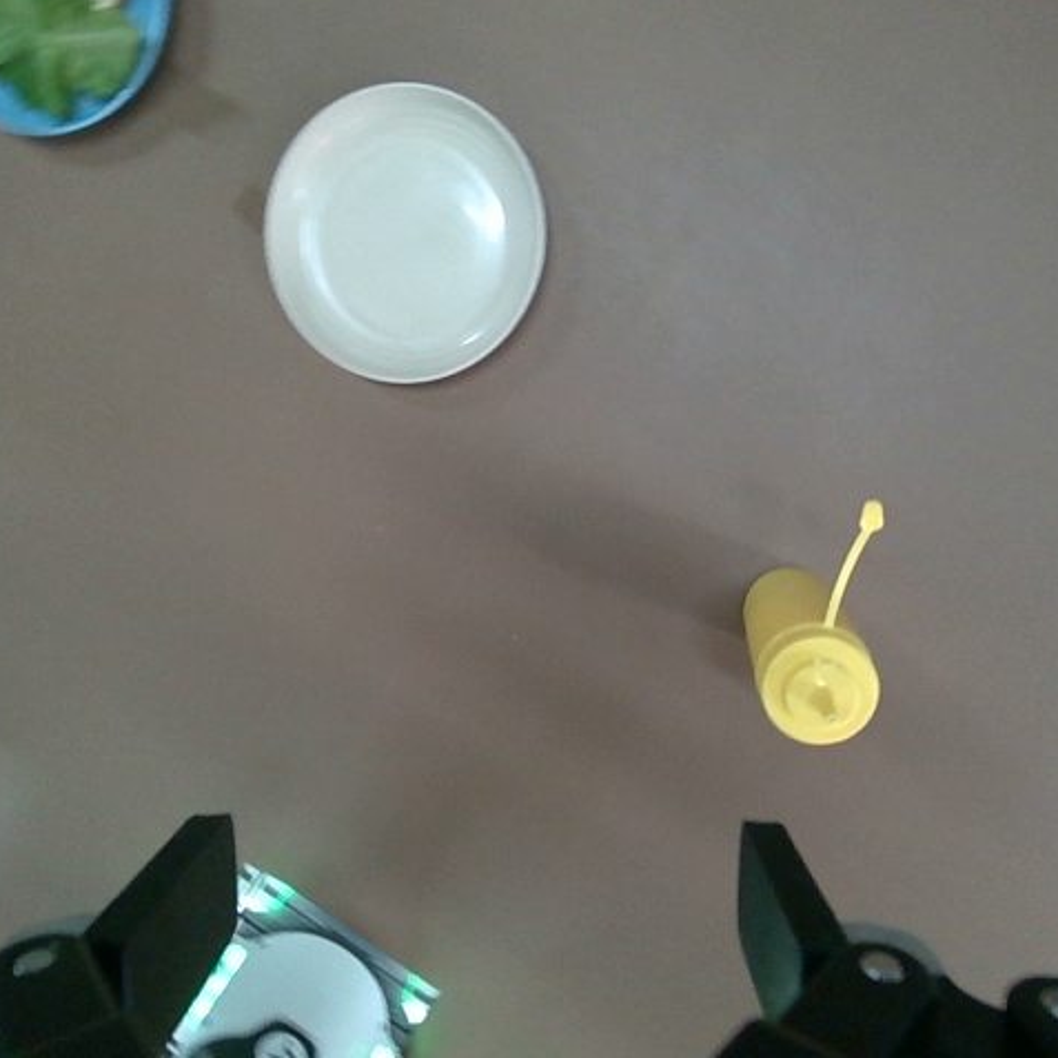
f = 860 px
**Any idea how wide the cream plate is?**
Roughly 203 mm.

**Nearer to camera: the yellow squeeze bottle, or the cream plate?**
The yellow squeeze bottle.

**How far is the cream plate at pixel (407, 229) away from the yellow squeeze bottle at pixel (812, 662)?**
Roughly 403 mm.

